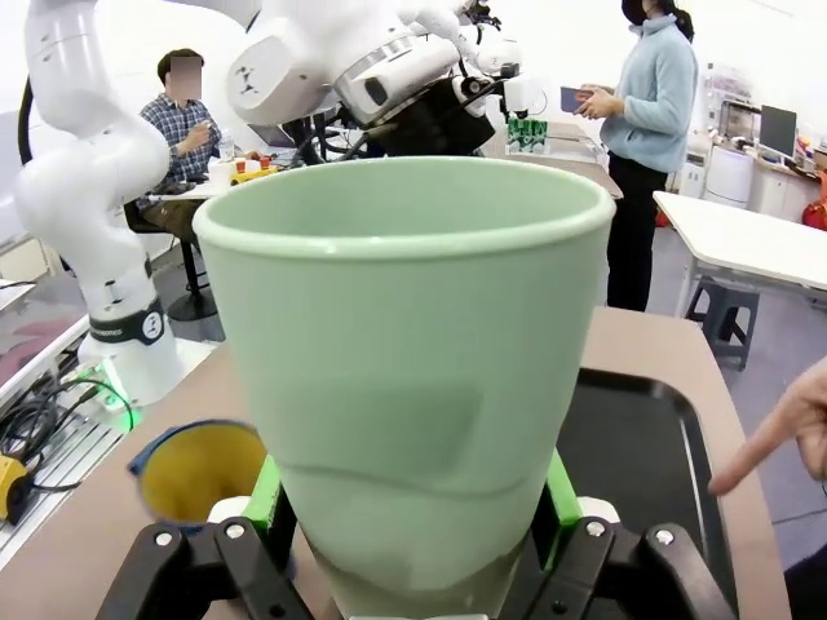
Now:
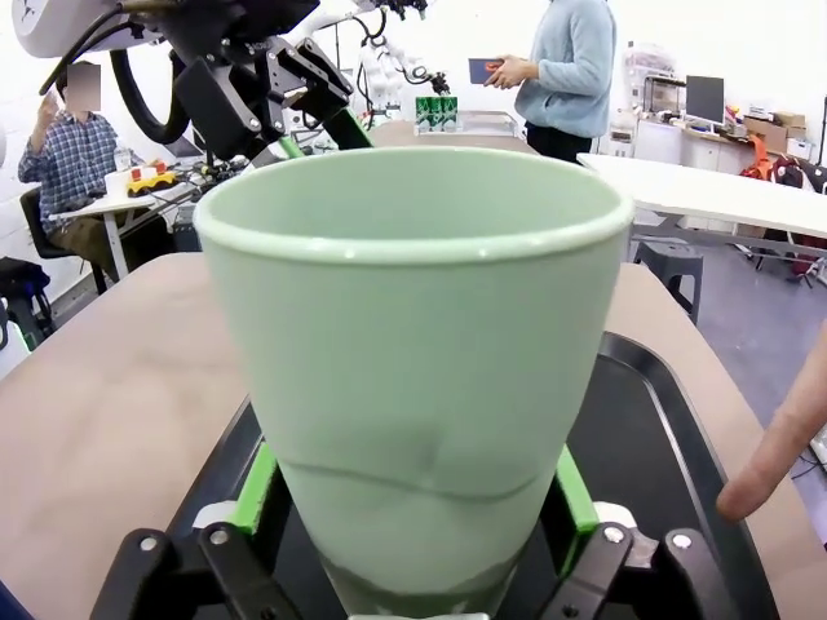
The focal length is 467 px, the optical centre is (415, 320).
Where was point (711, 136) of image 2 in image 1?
[781, 168]
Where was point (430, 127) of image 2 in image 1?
[520, 148]
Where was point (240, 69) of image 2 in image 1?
hidden
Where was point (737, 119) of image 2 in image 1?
[807, 152]
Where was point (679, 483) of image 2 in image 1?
[689, 486]
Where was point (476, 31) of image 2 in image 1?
[562, 44]
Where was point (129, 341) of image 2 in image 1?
hidden
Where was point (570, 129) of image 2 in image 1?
[649, 163]
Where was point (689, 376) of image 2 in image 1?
[710, 417]
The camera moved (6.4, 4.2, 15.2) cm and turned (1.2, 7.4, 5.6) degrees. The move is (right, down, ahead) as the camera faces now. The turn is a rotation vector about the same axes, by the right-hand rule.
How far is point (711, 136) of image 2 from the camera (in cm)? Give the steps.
In image 1: (781, 168)
Lens distortion: too large to triangulate
Depth by eye ≈ 269.4 cm
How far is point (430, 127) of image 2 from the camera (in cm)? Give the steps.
In image 1: (520, 148)
Lens distortion: too large to triangulate
Depth by eye ≈ 168.6 cm
